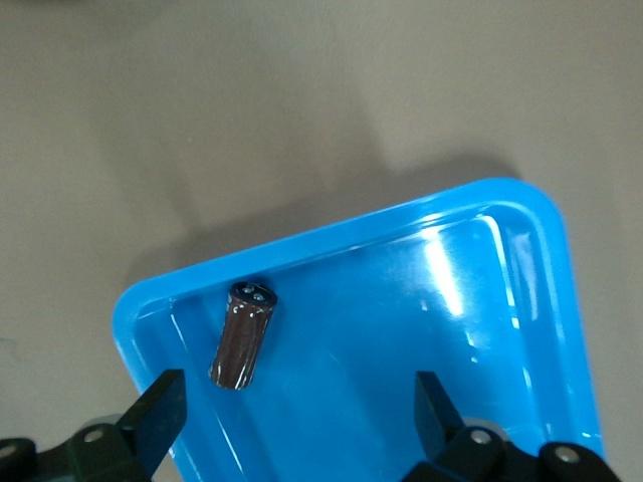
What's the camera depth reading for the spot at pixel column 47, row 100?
0.229 m
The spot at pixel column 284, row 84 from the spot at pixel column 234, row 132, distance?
0.039 m
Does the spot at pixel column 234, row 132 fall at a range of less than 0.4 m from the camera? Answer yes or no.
yes
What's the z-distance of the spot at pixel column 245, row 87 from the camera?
0.218 m
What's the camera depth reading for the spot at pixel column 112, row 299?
0.261 m
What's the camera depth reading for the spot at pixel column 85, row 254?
0.253 m
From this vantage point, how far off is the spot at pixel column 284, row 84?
0.216 m
